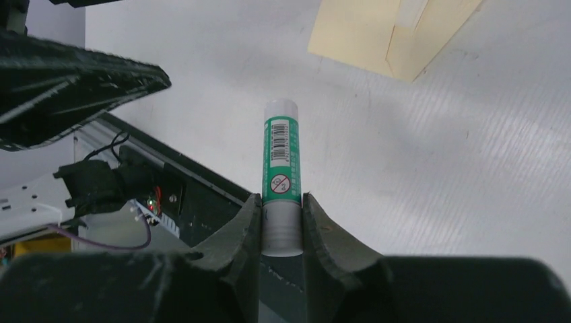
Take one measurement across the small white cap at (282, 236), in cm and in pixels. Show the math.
Real size ≈ 2.4 cm
Endpoints: (282, 200), (282, 256)
Size in pixels = 256 - 200 = 56 px
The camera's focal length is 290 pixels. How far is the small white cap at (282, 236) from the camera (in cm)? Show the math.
Distance = focal length × real size / size in pixels = 290 × 2.4 / 56 = 12.4 cm
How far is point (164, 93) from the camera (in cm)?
50.0
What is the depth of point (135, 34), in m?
0.52
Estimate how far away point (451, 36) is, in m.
0.27
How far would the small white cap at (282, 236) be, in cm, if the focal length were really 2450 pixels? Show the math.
Distance = focal length × real size / size in pixels = 2450 × 2.4 / 56 = 105.0 cm
